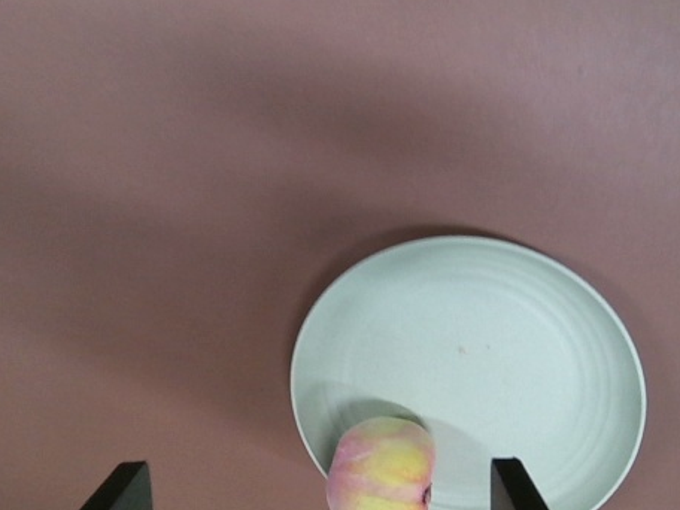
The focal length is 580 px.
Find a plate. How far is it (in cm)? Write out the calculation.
Pixel: (470, 336)
Edges: (327, 290), (616, 488)
Apparent size = sqrt((616 - 327)^2 + (488 - 290)^2) = 350 px
True size: about 22.1 cm
Depth = focal length * true size / apparent size = 580 * 22.1 / 350 = 36.6 cm
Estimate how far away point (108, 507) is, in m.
0.124
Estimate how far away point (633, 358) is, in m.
0.338
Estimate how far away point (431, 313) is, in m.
0.373
